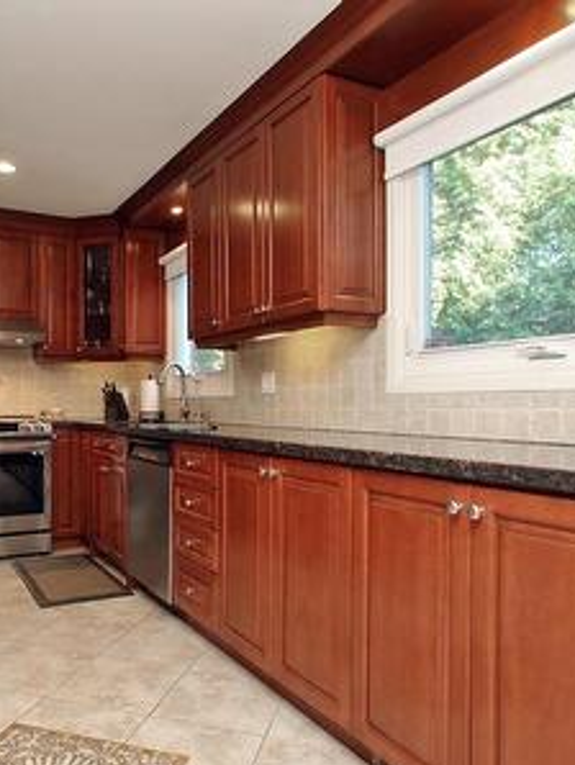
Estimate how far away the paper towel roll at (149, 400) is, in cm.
415.2
